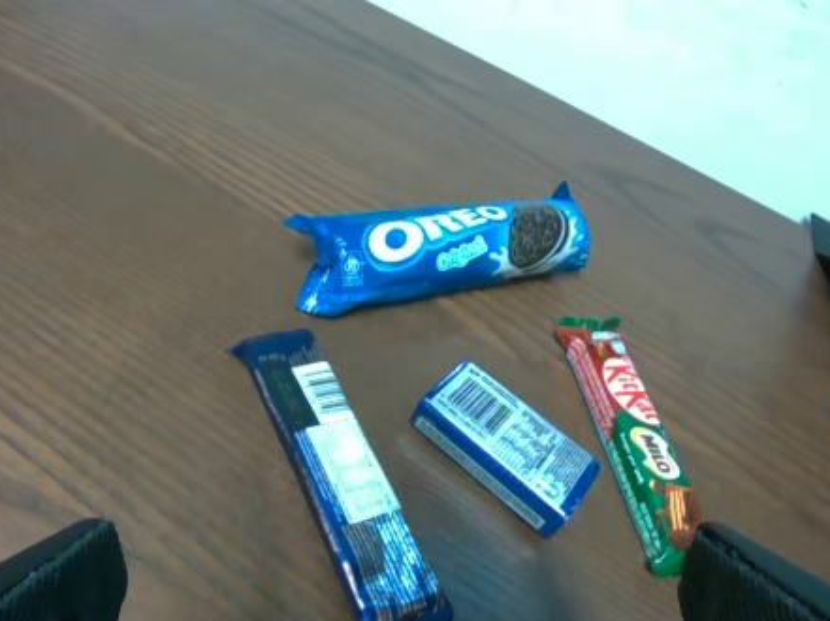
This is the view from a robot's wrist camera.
Q: What distance along the pointing axis separates the jaws from the blue Oreo packet near [399, 254]?
A) 36.0 cm
B) 21.4 cm
A: B
Q: Check whether the end effector's approach axis comes within 4 cm of the blue Oreo packet near [399, 254].
A) No
B) Yes
A: B
